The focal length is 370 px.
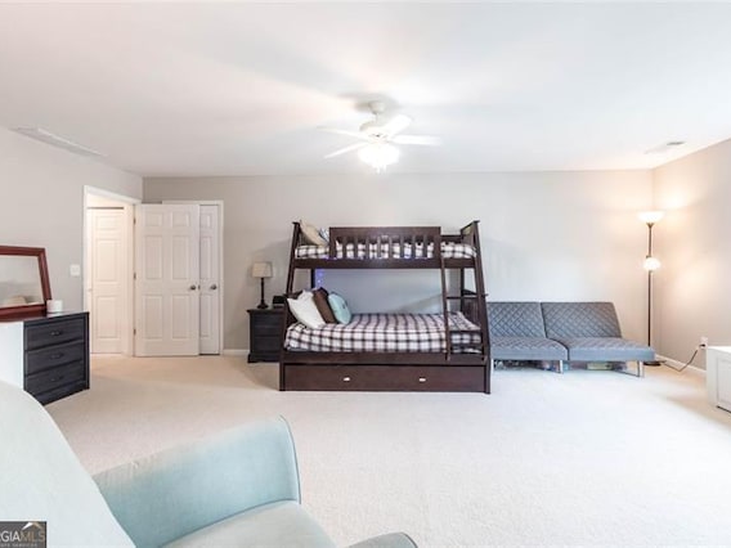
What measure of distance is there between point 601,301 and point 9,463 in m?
5.51

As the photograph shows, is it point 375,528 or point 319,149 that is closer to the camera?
point 375,528

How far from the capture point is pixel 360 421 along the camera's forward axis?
2.92m

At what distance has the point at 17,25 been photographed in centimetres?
198

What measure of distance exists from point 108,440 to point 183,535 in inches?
76.5

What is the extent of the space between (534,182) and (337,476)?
4.35 m

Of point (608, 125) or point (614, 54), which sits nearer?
point (614, 54)

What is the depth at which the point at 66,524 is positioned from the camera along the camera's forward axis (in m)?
0.70

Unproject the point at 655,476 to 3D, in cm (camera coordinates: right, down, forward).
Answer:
(166, 116, 207)

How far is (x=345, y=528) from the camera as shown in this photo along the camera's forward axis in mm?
1724

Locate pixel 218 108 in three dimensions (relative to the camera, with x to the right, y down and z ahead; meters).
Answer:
(-1.16, -1.30, 2.98)

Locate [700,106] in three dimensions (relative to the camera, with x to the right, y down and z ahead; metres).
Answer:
(2.62, -1.31, 2.82)

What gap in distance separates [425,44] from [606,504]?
2619 mm

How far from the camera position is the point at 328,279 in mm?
5099

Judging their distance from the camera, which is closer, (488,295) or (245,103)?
(245,103)

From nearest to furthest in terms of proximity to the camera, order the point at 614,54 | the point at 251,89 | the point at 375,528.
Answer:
the point at 375,528, the point at 614,54, the point at 251,89

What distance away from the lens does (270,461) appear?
1325mm

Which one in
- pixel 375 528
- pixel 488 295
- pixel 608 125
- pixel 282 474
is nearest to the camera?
pixel 282 474

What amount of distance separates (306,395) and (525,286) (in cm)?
316

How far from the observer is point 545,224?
4.86 m

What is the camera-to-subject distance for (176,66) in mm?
2352

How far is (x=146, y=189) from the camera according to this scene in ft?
17.5

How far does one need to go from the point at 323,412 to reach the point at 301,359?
697 millimetres
